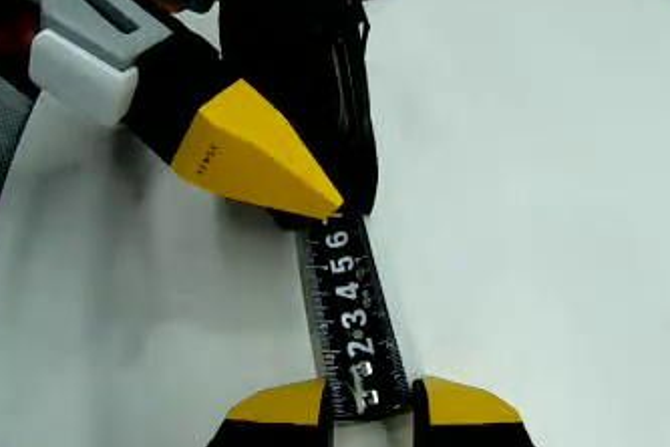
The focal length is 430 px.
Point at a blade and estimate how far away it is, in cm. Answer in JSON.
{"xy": [351, 299], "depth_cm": 12.4}
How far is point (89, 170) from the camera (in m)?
0.197
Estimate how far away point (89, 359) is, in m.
0.132
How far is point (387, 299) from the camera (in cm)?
14.8
